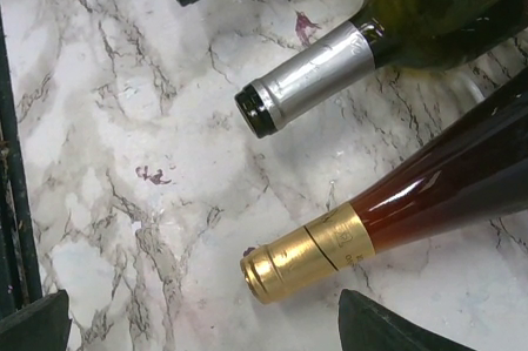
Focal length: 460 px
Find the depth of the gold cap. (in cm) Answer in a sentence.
The camera sees the gold cap at a depth of 21.9 centimeters.
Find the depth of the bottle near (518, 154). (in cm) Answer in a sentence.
The camera sees the bottle near (518, 154) at a depth of 19.6 centimeters.
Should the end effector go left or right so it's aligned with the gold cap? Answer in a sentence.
The lateral correction needed for the gold cap is to the right.
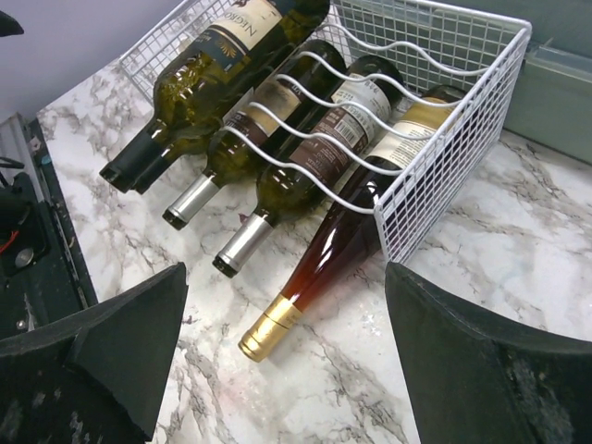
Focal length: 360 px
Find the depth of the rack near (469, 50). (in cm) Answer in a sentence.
The camera sees the rack at a depth of 32.7 centimeters.
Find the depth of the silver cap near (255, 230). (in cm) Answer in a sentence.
The camera sees the silver cap near (255, 230) at a depth of 37.4 centimeters.
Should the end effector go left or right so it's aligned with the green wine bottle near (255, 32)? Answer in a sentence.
The lateral correction needed for the green wine bottle near (255, 32) is to the left.
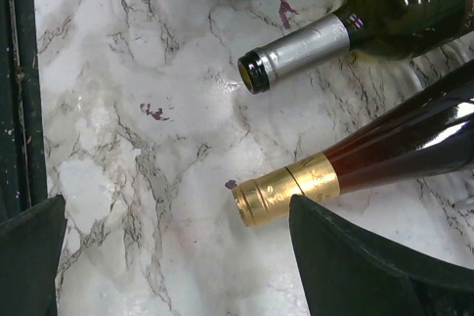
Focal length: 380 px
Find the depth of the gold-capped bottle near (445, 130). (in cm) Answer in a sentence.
The camera sees the gold-capped bottle near (445, 130) at a depth of 22.2 centimeters.
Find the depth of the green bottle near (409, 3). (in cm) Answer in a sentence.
The camera sees the green bottle near (409, 3) at a depth of 23.3 centimeters.
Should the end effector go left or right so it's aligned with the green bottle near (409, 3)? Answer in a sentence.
The lateral correction needed for the green bottle near (409, 3) is to the right.
